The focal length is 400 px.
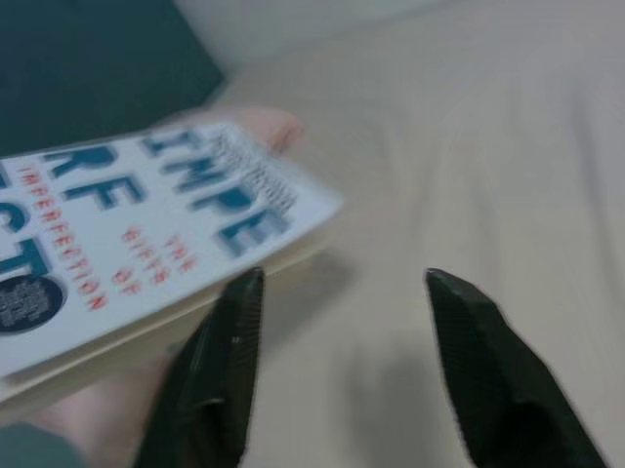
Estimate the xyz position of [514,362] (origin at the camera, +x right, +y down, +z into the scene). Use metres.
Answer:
(0.036, 0.023, 0.073)

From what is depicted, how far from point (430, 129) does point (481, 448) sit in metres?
0.517

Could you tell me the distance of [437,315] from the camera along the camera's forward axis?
0.101 m

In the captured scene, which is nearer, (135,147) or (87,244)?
(87,244)

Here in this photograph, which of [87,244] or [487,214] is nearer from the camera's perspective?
[87,244]

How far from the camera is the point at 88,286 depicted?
0.666 ft

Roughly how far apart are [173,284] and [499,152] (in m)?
0.397

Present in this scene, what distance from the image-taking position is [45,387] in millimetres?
175

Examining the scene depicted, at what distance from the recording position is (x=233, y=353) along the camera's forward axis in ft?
0.247

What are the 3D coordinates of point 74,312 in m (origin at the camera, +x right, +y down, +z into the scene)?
(-0.113, 0.037, 0.190)

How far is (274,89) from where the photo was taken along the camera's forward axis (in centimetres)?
87.2

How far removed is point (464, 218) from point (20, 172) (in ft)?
1.263

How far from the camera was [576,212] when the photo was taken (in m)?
0.370

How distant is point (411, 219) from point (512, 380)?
0.398m

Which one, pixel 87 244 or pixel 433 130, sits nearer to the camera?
pixel 87 244

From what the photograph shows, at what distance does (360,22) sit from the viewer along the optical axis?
881 millimetres

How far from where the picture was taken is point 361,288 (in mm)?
429

